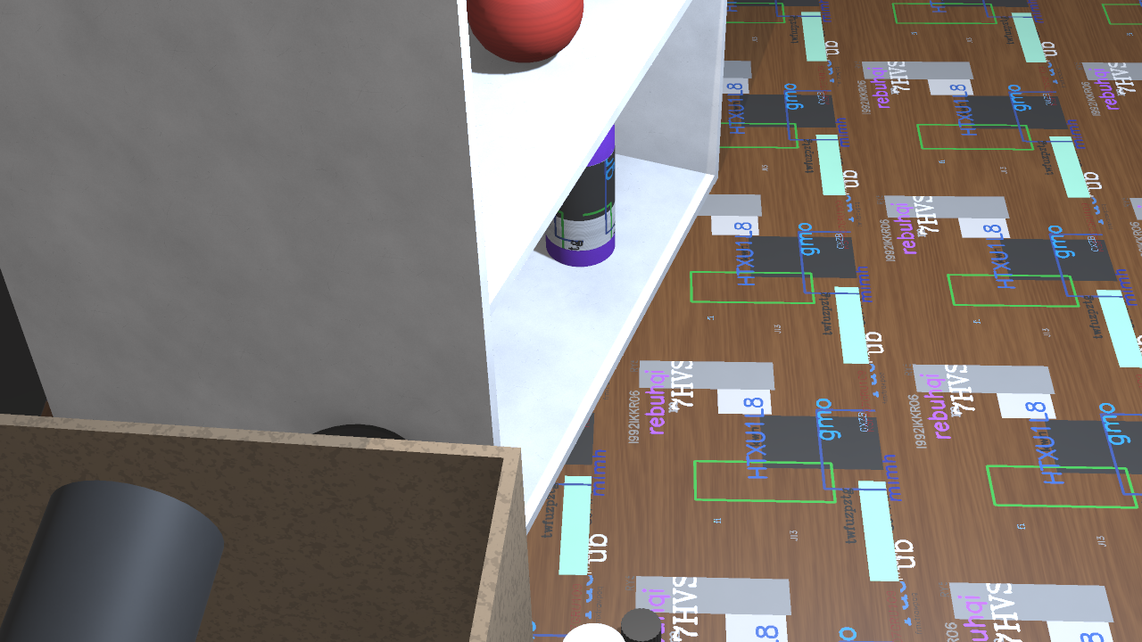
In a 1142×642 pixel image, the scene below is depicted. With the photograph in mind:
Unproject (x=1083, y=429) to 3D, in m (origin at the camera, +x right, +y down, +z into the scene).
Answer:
(0.324, 0.068, 0.988)

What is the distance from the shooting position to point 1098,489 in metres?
0.951

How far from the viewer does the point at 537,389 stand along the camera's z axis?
1014 mm

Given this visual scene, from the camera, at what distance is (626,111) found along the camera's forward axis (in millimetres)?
1168

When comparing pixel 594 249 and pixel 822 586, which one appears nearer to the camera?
pixel 822 586

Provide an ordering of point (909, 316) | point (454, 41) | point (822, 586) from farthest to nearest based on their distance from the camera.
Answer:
point (909, 316)
point (822, 586)
point (454, 41)

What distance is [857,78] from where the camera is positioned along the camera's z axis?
1280mm

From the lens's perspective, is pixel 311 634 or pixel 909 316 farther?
pixel 909 316

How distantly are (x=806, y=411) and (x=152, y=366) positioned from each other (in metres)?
0.407

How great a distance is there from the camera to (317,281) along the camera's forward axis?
0.801 metres

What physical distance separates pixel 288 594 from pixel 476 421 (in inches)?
5.27

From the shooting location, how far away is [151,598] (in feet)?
2.076

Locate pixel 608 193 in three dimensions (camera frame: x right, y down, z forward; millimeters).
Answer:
(25, -88, 1070)

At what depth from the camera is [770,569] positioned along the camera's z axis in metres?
0.912

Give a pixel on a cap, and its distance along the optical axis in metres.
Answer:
(641, 626), 0.869 metres

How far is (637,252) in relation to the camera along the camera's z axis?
1.112m

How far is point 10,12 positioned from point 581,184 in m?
0.410

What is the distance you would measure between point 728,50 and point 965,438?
1.517 feet
